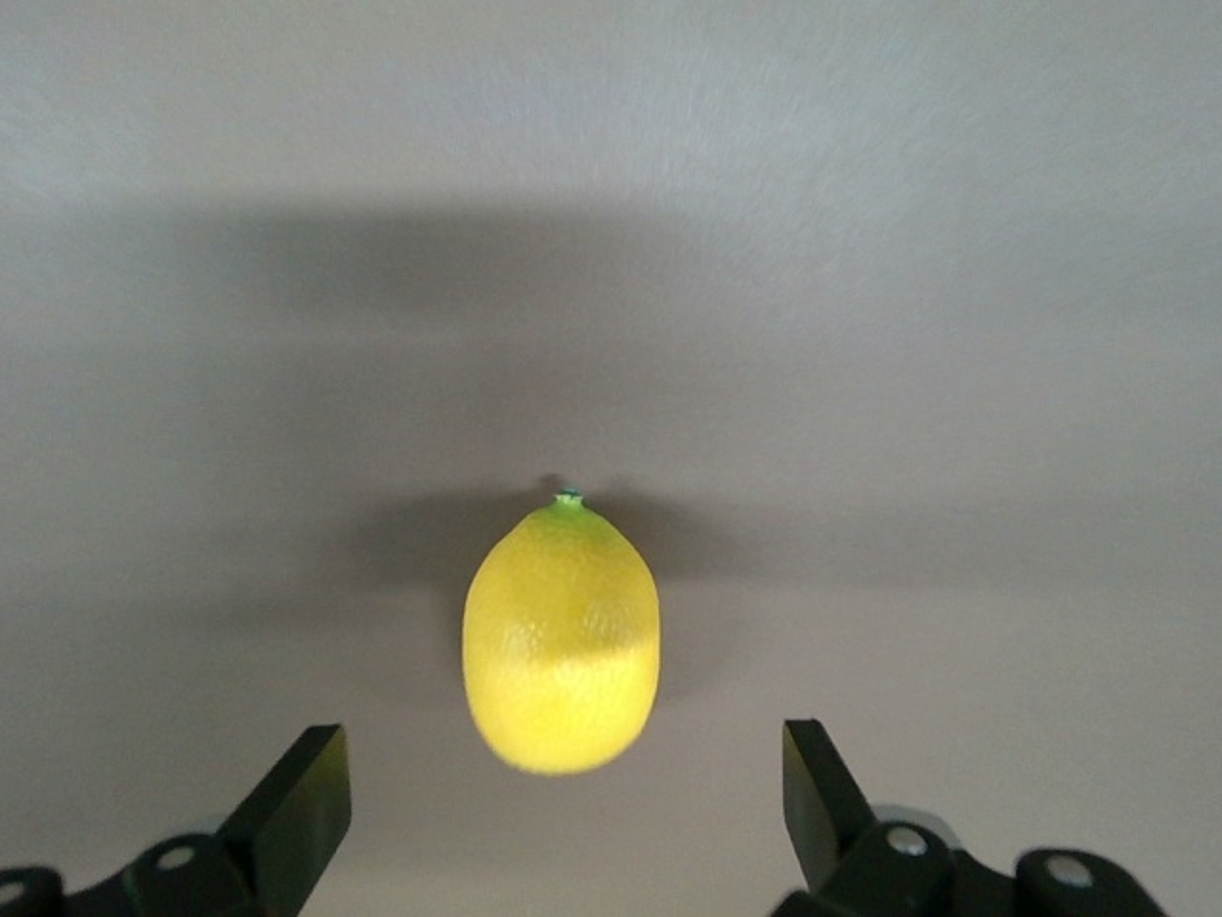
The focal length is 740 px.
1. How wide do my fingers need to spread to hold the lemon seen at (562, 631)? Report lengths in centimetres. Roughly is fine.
6 cm
